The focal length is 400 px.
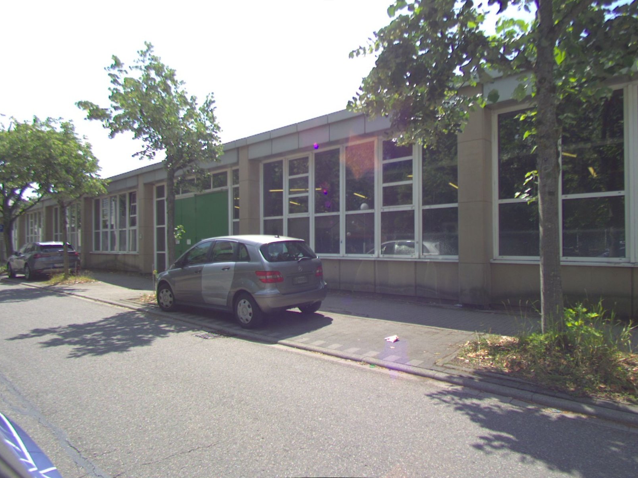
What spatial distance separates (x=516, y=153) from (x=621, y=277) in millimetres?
4378

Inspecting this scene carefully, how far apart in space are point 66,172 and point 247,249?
38.6ft

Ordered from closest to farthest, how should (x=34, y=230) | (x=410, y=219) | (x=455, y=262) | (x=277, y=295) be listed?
1. (x=277, y=295)
2. (x=455, y=262)
3. (x=410, y=219)
4. (x=34, y=230)

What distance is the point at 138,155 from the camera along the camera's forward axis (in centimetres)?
998

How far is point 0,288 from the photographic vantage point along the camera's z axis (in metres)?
15.8

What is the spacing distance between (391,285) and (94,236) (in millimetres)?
20409

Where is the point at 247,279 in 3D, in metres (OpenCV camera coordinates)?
(-1.22, 0.68, 6.89)

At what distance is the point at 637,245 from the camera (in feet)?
21.8

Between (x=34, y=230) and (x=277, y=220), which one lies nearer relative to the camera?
(x=277, y=220)

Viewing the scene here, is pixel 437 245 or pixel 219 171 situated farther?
pixel 219 171

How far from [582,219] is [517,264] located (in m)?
1.38

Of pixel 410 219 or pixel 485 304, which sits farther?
pixel 410 219

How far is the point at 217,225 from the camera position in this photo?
15136 mm

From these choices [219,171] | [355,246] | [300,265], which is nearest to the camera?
[300,265]

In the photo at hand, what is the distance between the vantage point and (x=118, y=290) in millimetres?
14528

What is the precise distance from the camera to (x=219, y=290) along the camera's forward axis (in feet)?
24.3

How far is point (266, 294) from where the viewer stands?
6.71m

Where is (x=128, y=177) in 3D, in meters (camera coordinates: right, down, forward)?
(-9.00, -2.84, 19.13)

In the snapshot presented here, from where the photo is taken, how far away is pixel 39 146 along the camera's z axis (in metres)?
14.9

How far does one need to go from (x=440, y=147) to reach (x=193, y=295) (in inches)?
214

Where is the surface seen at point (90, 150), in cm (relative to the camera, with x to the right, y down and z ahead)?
(-927, -351, 1644)

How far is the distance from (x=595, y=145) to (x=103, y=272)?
22913mm

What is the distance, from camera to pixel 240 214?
43.7ft
